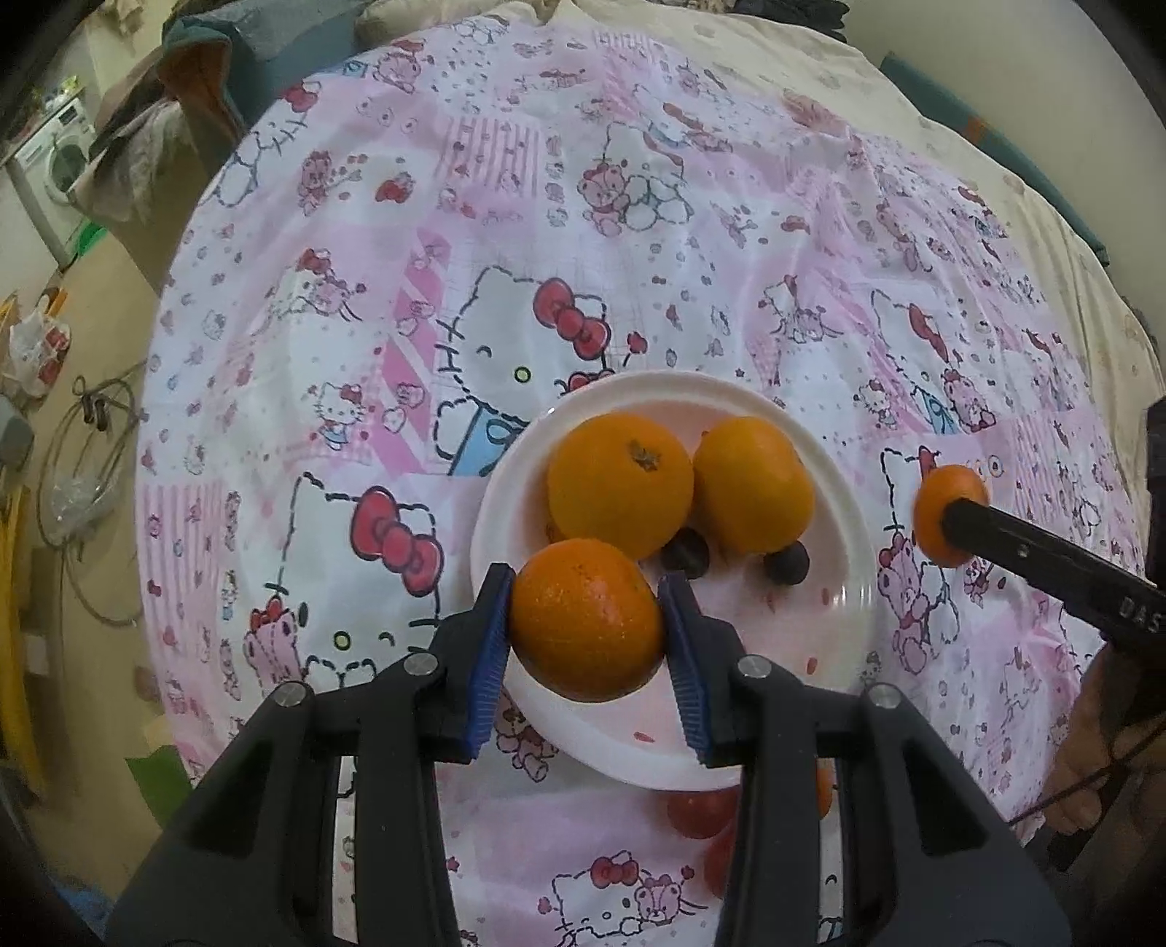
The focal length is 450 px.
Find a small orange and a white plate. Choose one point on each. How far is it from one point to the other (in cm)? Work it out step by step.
Small orange: at (584, 613), depth ≈ 9.4 cm
White plate: at (815, 629), depth ≈ 19.7 cm
Gap across the image ≈ 12.8 cm
Depth gap = 19.7 − 9.4 = 10.3 cm
Total distance = √(gap across the image² + depth gap²) = √(12.8² + 10.3²) = 16.4 cm
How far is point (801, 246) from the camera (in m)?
0.298
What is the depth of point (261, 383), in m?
0.185
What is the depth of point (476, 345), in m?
0.228
